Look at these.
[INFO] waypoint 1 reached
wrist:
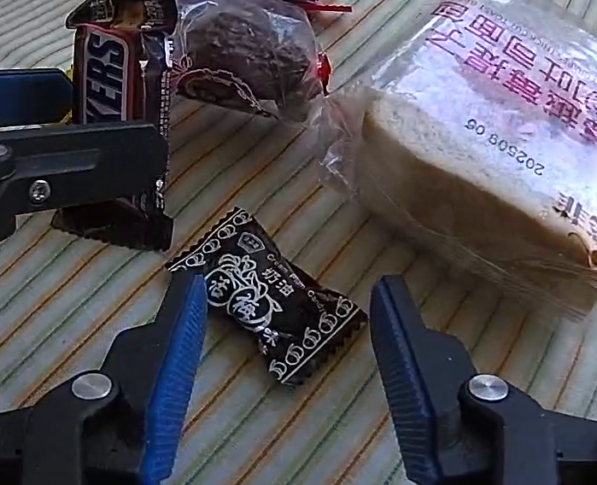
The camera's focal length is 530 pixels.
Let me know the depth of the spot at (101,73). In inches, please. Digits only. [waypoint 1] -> 5.3
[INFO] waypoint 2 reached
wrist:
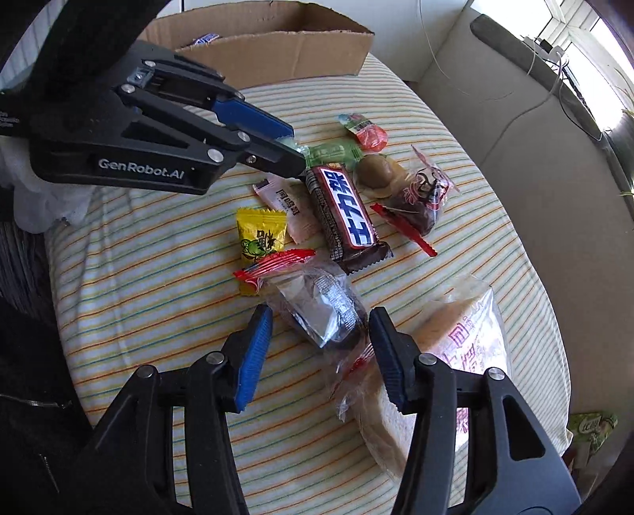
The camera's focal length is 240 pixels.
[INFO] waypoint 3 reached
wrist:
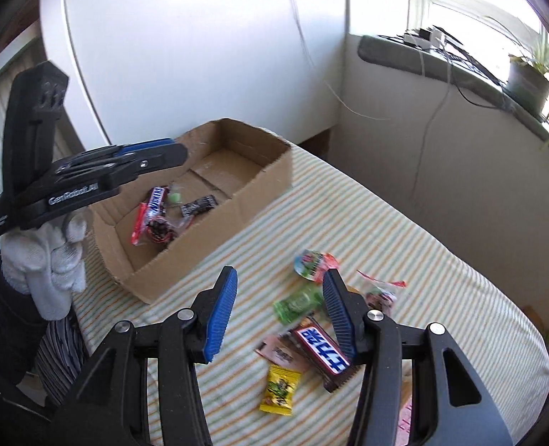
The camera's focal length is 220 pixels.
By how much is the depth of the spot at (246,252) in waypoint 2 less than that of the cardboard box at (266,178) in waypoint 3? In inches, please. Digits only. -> 4.5
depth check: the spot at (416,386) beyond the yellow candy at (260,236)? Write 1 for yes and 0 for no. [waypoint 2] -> 0
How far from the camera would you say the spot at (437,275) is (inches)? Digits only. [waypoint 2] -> 6.3
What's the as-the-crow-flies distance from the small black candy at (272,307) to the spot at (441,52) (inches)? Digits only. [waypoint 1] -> 3.2
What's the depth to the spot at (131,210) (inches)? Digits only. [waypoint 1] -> 5.7
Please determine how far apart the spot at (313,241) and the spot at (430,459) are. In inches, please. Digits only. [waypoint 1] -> 3.5
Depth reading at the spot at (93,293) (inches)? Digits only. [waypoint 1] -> 5.6
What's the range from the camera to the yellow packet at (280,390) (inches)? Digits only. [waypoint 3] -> 5.8
